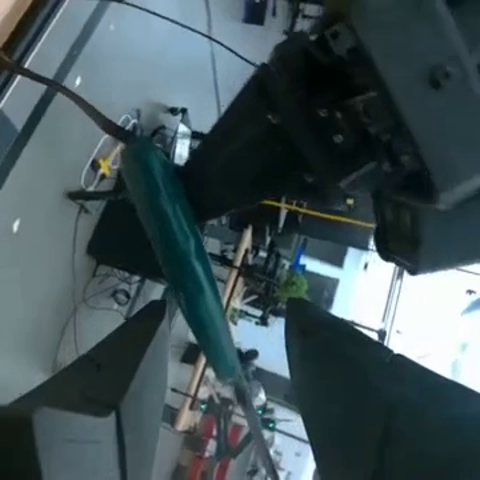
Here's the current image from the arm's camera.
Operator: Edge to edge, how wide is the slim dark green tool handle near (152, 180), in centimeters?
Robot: 1.7 cm
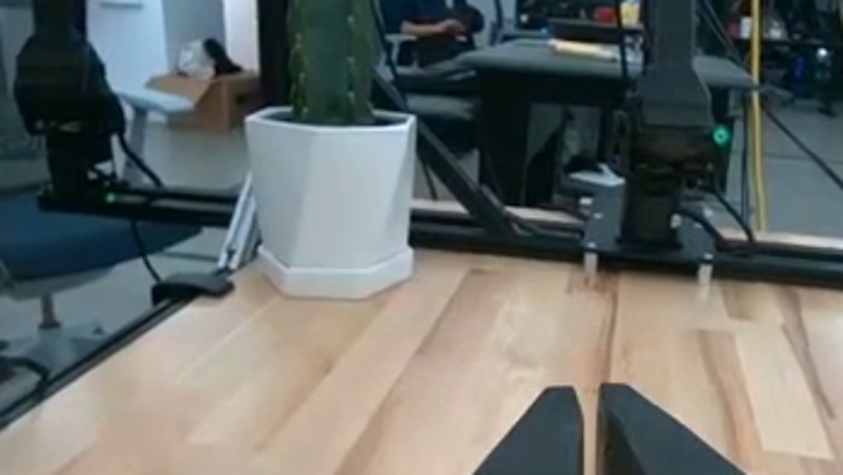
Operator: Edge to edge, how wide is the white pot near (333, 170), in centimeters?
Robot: 12.3 cm
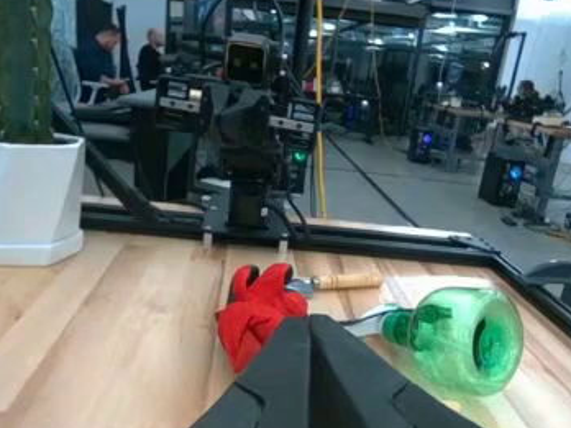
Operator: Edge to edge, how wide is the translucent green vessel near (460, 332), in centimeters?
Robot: 8.4 cm
